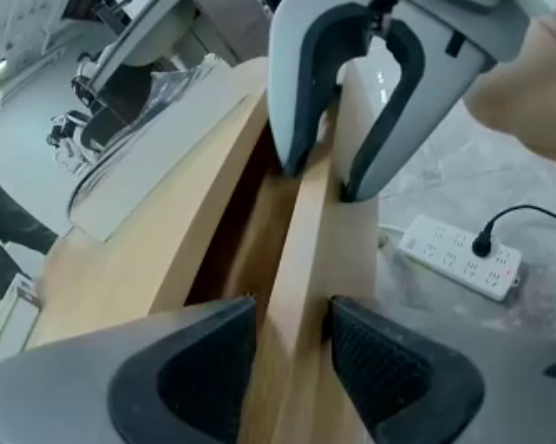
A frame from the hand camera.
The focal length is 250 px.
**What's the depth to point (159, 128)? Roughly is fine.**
0.17 metres

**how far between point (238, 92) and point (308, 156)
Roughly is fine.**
0.11 metres

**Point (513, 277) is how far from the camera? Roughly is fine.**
0.33 metres

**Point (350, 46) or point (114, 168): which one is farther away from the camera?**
point (114, 168)

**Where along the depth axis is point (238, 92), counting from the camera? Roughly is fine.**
0.19 metres

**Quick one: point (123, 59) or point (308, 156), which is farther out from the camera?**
point (123, 59)

